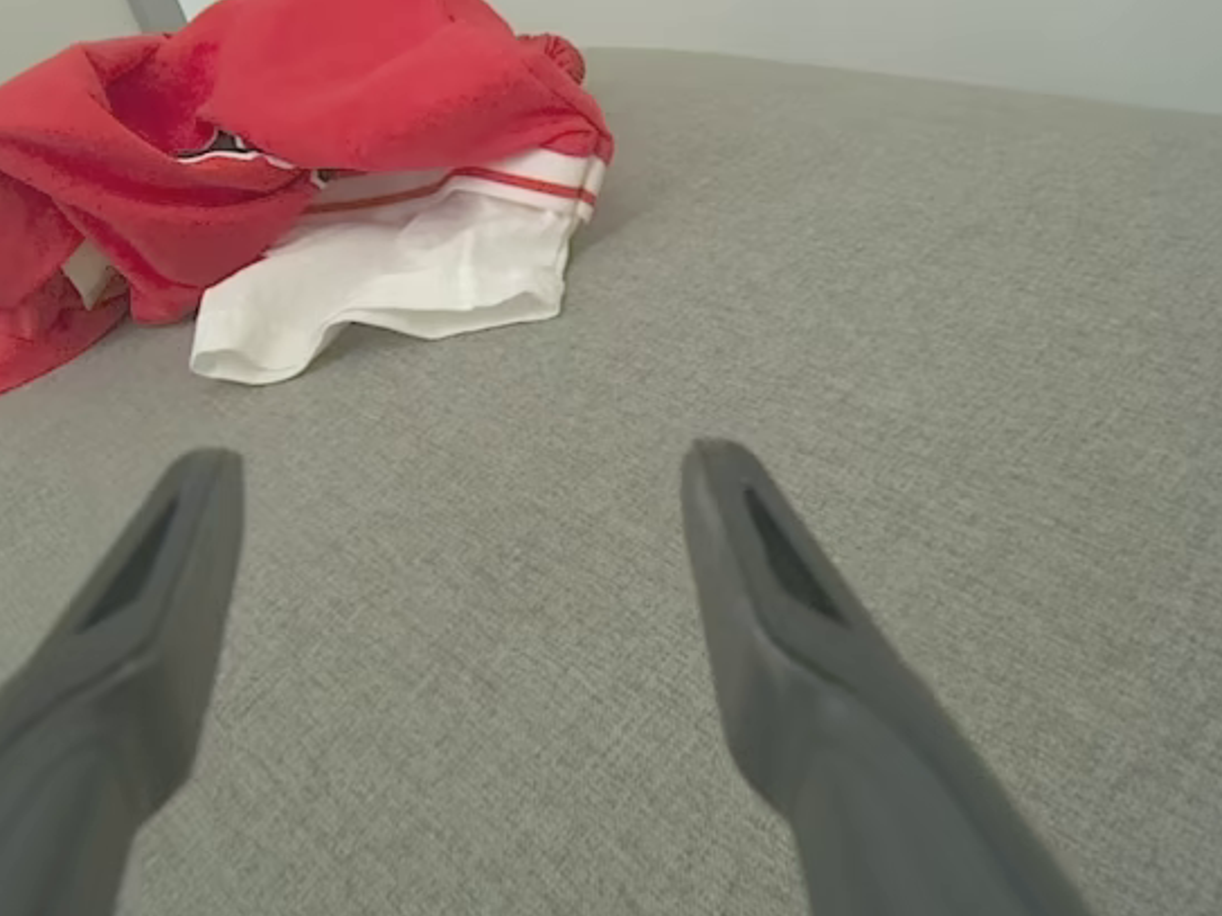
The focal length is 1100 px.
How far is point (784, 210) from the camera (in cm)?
35.6
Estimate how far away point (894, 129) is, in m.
0.39
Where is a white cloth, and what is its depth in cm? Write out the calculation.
Pixel: (426, 255)
Edges: (202, 305), (588, 216)
Span in pixels = √((588 − 202)² + (305 − 216)²) = 396 px
True span ≈ 13.0 cm
Depth = focal length × true span ÷ span in pixels = 1100 × 13.0 ÷ 396 = 36.1 cm
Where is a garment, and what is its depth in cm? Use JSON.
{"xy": [136, 169], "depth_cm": 36.9}
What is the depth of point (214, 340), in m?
0.36
